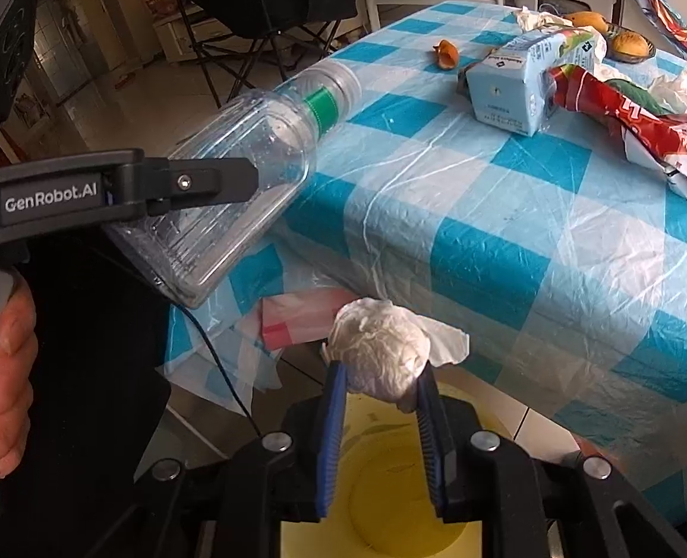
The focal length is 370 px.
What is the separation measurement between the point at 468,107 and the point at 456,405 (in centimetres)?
22.1

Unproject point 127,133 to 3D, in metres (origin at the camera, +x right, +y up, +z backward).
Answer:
(-1.251, 0.823, -1.704)

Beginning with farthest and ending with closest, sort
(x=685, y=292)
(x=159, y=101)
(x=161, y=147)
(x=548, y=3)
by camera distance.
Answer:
1. (x=159, y=101)
2. (x=161, y=147)
3. (x=548, y=3)
4. (x=685, y=292)

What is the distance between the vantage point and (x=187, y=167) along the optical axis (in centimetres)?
11.5

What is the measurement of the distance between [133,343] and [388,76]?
0.304 metres

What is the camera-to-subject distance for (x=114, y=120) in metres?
1.977

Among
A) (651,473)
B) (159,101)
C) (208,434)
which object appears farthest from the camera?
(159,101)

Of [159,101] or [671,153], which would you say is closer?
[671,153]

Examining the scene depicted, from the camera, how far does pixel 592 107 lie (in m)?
0.163

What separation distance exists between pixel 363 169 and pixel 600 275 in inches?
5.44

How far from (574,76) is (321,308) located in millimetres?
325

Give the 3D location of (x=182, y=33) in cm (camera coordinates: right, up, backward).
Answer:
(-116.2, 168.7, -193.5)

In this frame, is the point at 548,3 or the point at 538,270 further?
the point at 548,3

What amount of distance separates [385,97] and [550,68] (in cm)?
12.8

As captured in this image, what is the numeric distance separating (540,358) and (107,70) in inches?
200.49

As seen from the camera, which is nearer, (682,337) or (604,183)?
(682,337)

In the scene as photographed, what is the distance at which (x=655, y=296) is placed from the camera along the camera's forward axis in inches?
4.60

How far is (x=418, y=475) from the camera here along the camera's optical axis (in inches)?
17.12

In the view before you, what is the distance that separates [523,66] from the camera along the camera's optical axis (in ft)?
0.545

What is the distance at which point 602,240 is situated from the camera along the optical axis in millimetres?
141

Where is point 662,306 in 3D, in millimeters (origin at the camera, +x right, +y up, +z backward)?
(137, -11, -113)

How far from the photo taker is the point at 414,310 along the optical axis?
225 millimetres

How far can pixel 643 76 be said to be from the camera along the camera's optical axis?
0.247 metres
